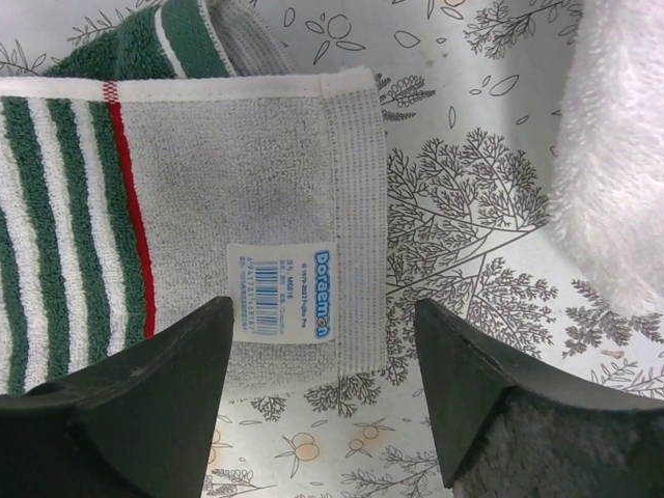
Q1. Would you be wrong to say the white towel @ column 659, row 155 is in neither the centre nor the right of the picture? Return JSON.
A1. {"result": "yes"}

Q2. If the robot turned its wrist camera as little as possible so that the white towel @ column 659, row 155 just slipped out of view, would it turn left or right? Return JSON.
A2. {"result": "left"}

